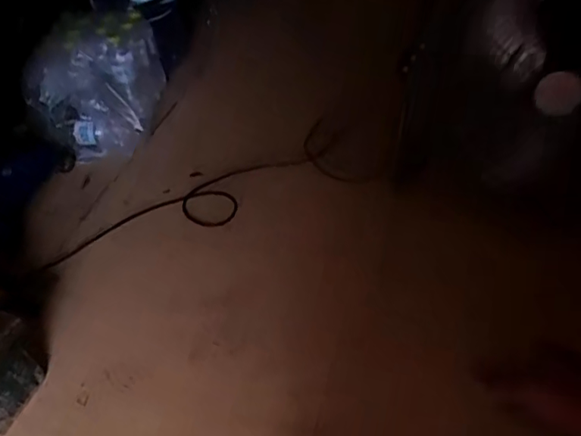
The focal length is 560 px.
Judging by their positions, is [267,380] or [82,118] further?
[82,118]

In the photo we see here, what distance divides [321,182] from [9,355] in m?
0.724

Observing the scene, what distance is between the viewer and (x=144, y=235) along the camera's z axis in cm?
113.5

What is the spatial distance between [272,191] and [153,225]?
279 mm

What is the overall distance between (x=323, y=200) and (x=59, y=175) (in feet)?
2.025

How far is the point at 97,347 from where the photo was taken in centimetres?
95.4

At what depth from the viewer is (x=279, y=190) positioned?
4.145 feet

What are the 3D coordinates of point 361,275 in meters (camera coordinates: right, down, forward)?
(0.171, 0.137, 1.335)

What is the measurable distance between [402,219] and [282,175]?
317 millimetres

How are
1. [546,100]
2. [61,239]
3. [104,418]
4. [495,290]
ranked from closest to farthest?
1. [104,418]
2. [546,100]
3. [61,239]
4. [495,290]

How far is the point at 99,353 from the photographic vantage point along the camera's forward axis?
944mm

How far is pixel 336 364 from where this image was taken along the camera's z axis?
0.886 meters

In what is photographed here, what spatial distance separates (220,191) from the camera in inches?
48.86

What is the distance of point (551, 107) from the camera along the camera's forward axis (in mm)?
965

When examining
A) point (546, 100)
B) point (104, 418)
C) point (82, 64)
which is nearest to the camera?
point (104, 418)

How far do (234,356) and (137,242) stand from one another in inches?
13.86

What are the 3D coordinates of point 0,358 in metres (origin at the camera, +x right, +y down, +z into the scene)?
(-0.443, 0.214, 0.849)

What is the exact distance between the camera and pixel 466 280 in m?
1.549

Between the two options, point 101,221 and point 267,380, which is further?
point 101,221

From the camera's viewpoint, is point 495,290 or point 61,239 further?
point 495,290

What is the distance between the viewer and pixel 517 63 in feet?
3.297

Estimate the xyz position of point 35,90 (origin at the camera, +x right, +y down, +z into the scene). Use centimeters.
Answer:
(-57.6, -28.8, 125.9)

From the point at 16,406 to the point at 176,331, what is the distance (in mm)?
268
